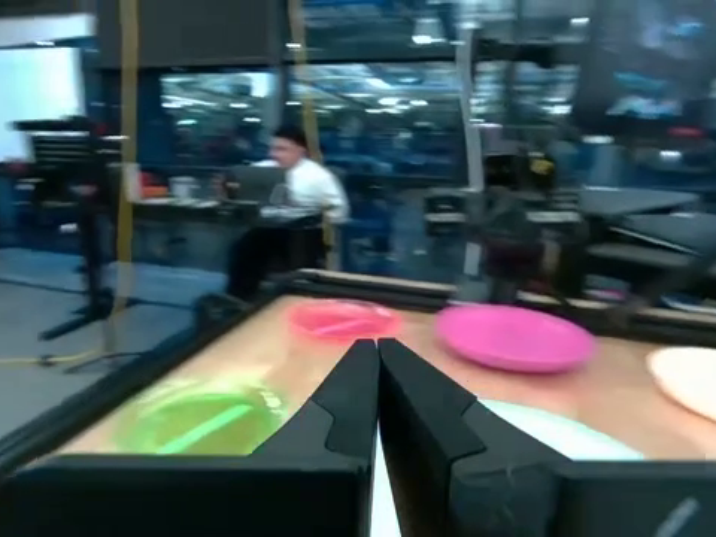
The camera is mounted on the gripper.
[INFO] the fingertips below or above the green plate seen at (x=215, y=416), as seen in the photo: Above.
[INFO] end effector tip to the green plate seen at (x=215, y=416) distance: 14.5 inches.
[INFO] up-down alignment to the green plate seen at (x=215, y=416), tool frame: Down by 8.6 inches.
